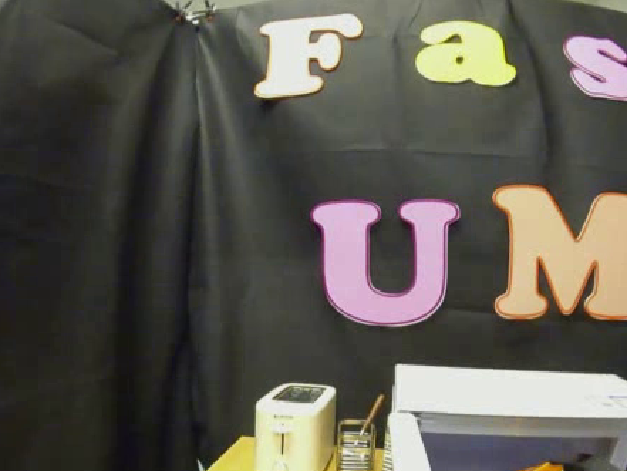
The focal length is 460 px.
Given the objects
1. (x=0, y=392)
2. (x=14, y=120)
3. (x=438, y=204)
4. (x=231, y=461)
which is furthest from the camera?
(x=438, y=204)

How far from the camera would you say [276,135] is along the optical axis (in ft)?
3.471

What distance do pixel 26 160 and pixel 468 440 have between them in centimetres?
78.1

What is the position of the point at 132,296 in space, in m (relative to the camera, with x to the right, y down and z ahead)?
(-0.354, 0.125, 0.838)

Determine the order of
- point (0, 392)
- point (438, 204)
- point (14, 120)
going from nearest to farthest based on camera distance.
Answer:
point (0, 392)
point (14, 120)
point (438, 204)

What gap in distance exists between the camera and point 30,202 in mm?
616

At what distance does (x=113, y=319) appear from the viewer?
745 millimetres

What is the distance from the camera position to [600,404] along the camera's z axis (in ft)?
1.507

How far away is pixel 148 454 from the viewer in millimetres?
788

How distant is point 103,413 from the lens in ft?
2.169

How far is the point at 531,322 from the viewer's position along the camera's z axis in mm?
834

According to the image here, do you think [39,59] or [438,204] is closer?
[39,59]

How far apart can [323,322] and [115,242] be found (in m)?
0.466

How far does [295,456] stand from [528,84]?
102.0 cm

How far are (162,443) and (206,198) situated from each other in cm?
64.4

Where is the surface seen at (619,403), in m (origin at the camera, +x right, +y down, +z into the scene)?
(0.411, 0.209, 0.461)

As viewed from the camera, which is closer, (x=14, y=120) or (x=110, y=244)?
(x=14, y=120)

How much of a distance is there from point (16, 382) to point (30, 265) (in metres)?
0.202

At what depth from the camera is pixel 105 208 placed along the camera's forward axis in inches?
30.83

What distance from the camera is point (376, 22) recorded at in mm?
1060

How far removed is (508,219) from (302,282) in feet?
1.530

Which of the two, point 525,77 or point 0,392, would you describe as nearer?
point 0,392

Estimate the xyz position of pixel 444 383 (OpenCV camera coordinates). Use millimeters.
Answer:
(184, 219, 573)
